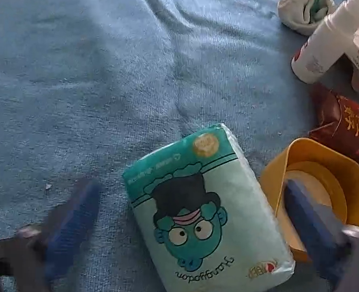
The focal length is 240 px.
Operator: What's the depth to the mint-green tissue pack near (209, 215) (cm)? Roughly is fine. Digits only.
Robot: 9
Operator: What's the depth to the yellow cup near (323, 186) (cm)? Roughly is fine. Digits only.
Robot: 13
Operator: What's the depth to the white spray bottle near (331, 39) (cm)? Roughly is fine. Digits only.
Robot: 14
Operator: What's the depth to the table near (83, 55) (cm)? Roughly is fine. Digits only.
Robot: 16
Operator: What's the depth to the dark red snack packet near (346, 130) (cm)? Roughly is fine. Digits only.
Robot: 13
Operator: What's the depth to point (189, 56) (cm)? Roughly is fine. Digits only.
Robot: 17
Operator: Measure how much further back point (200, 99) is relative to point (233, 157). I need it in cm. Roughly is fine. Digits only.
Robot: 6
